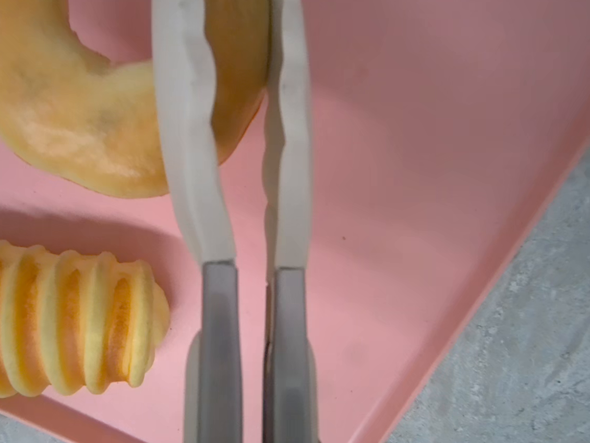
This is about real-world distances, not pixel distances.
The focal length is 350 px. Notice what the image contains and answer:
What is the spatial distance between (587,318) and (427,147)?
0.135 meters

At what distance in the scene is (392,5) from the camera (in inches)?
6.74

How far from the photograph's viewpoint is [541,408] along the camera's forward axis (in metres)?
0.222

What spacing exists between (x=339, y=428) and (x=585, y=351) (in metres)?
0.148

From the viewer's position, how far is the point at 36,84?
95 mm

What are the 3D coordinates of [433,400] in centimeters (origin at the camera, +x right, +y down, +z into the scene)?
(8.0, 10.0, 21.0)

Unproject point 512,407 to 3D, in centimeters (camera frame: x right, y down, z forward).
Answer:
(12.8, 10.5, 21.9)

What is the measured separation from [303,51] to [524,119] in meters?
0.142

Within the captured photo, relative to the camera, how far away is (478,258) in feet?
0.642

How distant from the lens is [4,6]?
0.305 ft

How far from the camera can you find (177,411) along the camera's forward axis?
18.3 centimetres

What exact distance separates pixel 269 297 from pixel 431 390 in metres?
0.173

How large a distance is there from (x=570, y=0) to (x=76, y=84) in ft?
0.686

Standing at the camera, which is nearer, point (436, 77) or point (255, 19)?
point (255, 19)

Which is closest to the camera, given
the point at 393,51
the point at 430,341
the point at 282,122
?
the point at 282,122

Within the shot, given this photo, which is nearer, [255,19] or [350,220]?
[255,19]

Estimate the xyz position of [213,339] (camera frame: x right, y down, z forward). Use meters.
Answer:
(-0.017, 0.023, 0.068)

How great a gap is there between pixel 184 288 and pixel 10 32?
0.117 meters

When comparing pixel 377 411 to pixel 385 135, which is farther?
pixel 377 411

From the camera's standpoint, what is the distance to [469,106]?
0.602 ft

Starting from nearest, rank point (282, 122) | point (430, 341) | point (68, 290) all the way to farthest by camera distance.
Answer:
point (282, 122) → point (68, 290) → point (430, 341)

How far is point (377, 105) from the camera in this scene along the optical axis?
0.176m

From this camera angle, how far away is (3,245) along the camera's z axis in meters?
0.140
